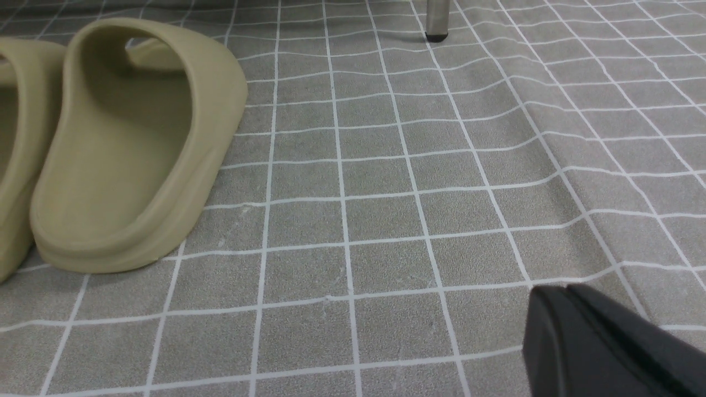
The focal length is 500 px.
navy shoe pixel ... Not in the image.
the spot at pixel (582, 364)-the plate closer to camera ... Not found.
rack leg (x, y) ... (439, 22)
